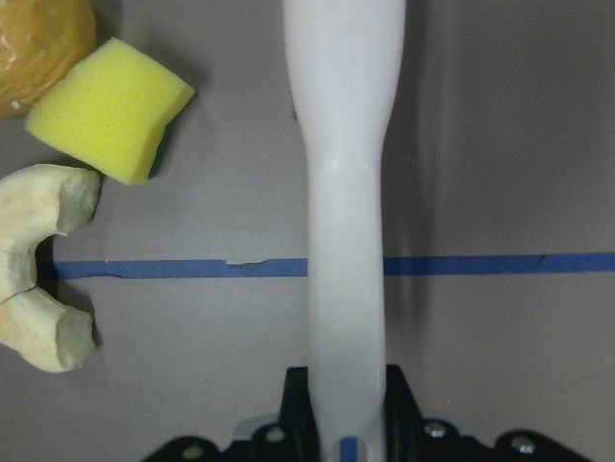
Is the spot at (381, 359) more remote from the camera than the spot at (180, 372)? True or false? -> False.
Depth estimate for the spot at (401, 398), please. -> 133 millimeters.
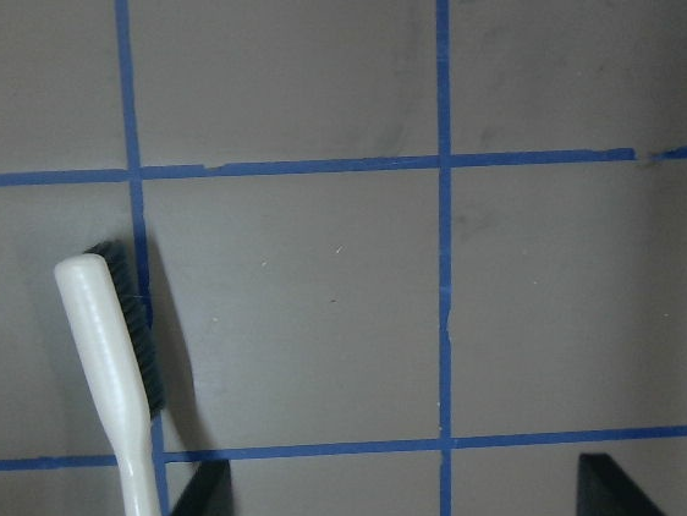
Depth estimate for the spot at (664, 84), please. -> 440 millimeters.
